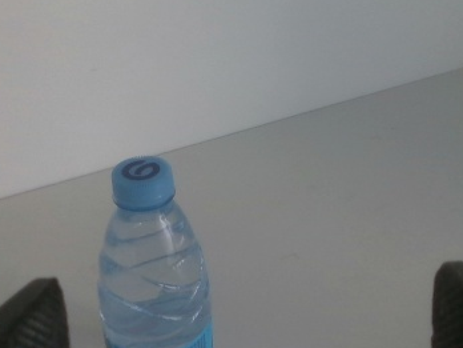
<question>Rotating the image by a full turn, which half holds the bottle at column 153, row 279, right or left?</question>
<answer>left</answer>
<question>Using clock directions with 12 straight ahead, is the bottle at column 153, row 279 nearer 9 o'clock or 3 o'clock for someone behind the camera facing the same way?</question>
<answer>9 o'clock</answer>
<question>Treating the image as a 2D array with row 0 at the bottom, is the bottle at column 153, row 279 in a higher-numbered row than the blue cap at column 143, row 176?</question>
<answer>no</answer>
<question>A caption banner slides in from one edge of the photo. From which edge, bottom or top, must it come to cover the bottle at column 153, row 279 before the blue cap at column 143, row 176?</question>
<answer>bottom</answer>
